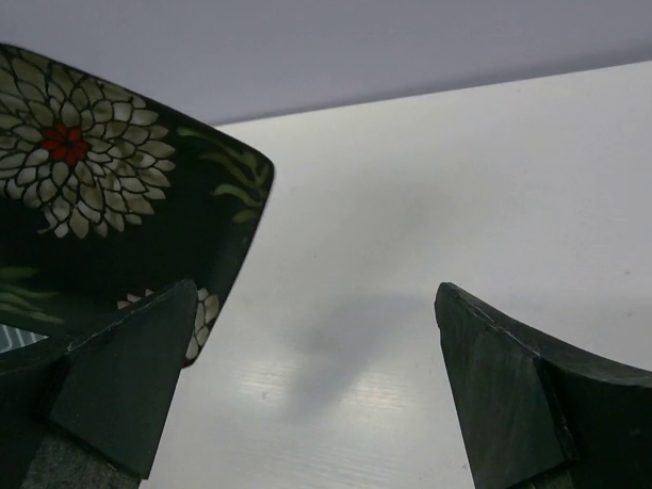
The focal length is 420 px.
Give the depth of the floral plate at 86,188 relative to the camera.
Roughly 11.5 inches.
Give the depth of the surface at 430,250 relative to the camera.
Roughly 18.1 inches.
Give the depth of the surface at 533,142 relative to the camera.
Roughly 18.7 inches.
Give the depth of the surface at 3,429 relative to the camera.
Roughly 2.5 inches.
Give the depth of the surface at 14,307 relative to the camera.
Roughly 12.0 inches.
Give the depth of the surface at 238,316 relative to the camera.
Roughly 20.4 inches.
